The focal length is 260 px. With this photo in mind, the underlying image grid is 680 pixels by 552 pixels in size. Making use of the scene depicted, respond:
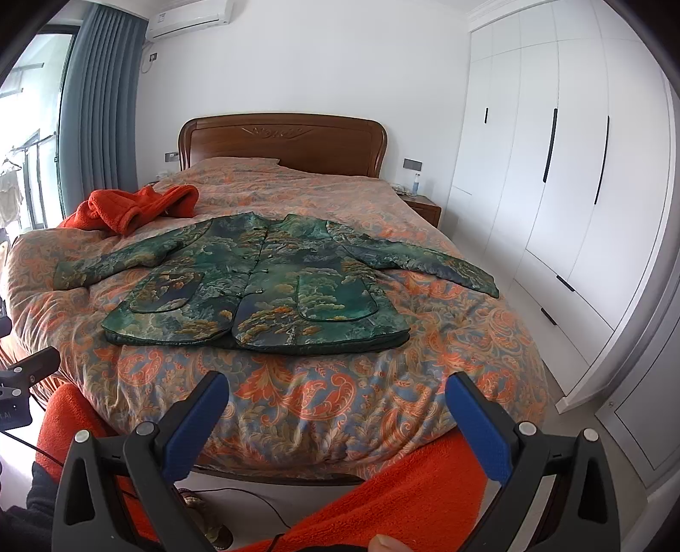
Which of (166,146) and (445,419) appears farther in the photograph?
(166,146)

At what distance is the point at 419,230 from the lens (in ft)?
2.956

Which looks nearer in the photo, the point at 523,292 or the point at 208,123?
the point at 523,292

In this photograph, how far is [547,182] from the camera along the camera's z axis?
1077 millimetres

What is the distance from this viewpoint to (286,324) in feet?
1.308

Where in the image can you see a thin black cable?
(274, 508)

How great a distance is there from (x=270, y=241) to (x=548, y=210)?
1.443 meters

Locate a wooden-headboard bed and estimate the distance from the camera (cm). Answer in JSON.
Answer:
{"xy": [283, 142], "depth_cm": 188.4}

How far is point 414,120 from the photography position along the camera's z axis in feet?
6.094

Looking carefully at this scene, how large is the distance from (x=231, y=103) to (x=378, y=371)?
2.296 m

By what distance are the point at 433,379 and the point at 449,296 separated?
272 mm

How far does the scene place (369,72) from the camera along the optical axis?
163.9cm

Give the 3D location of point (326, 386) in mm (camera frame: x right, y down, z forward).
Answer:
(-18, 152, 340)

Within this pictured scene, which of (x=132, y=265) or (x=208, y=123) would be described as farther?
(x=208, y=123)

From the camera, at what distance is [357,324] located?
409mm

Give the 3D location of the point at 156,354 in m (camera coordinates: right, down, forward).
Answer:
(-0.285, 0.117, 0.325)

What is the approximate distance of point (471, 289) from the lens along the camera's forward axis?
0.583 m

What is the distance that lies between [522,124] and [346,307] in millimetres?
1719

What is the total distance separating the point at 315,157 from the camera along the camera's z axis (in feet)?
6.440
